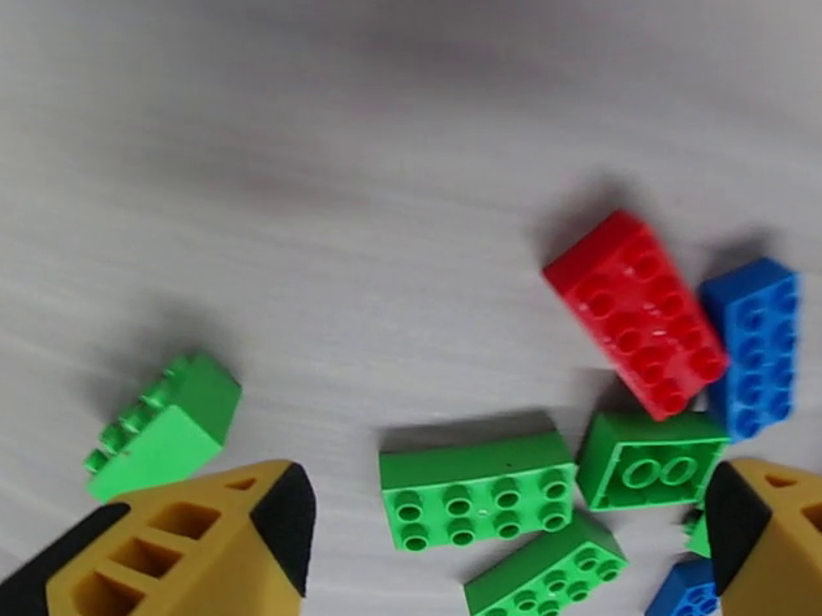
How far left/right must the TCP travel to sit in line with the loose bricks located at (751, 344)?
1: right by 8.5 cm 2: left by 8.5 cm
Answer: 1
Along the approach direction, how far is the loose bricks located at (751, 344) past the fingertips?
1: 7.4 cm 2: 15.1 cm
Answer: 1
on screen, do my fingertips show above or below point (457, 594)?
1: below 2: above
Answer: 2
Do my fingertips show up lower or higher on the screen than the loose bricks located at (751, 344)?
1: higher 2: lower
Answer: 2
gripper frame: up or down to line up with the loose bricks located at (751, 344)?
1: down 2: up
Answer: 1
